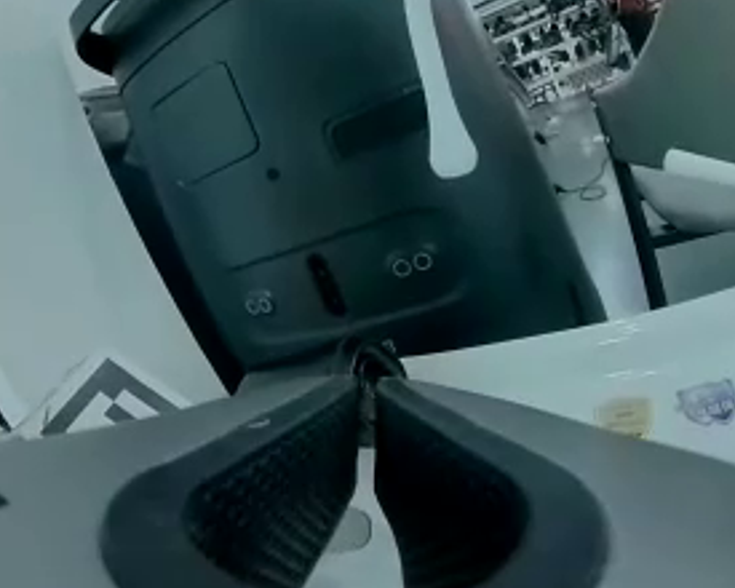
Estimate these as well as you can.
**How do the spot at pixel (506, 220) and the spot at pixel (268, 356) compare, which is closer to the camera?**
the spot at pixel (506, 220)

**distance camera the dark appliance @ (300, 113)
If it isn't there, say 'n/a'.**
around 0.417 m

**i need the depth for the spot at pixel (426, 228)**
around 0.447 m

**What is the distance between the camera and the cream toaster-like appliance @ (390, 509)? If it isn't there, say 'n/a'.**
n/a

